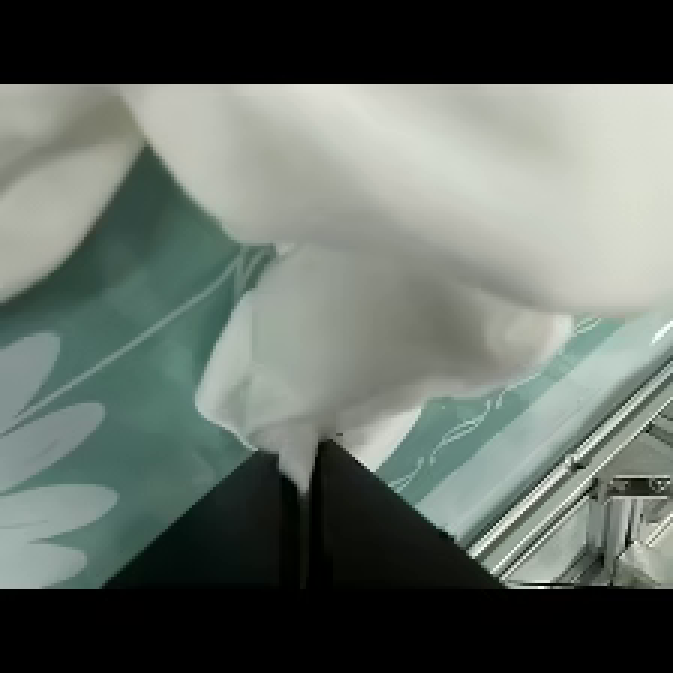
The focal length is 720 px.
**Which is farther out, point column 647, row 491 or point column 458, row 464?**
point column 647, row 491

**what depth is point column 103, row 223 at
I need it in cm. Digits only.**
14.0

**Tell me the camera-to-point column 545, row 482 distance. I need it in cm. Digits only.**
32.0

